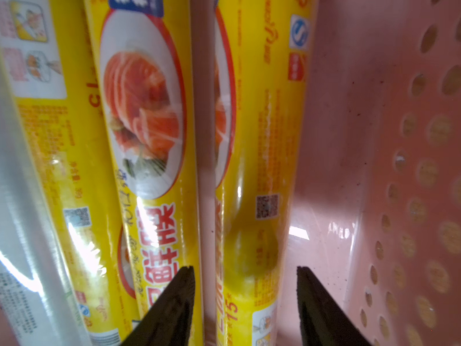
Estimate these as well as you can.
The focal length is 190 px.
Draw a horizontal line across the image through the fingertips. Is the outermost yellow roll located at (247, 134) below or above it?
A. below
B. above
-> B
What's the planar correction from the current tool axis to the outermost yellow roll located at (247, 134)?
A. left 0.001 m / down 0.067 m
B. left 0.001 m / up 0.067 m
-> B
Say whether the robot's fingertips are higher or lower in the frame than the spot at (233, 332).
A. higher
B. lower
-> A
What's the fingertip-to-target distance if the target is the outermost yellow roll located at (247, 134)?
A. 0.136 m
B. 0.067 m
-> B
